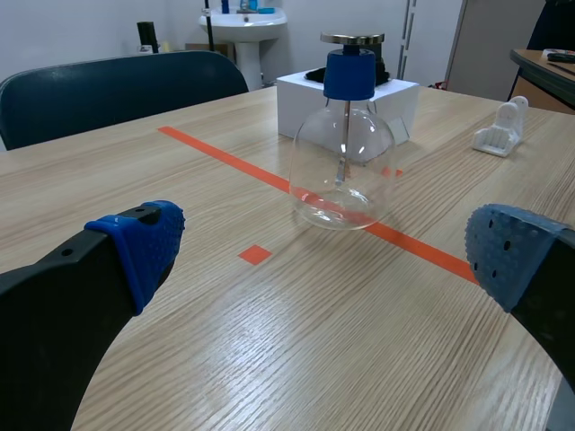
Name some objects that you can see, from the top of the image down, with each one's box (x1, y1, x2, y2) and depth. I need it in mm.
- white sink: [199, 7, 287, 91]; 2105 mm
- clear glass flask: [289, 36, 395, 230]; 275 mm
- dark green chair: [0, 51, 248, 150]; 503 mm
- black cloth: [305, 61, 390, 86]; 447 mm
- white box: [277, 72, 419, 145]; 431 mm
- white plastic part: [509, 96, 529, 143]; 456 mm
- white plastic part: [473, 102, 519, 157]; 446 mm

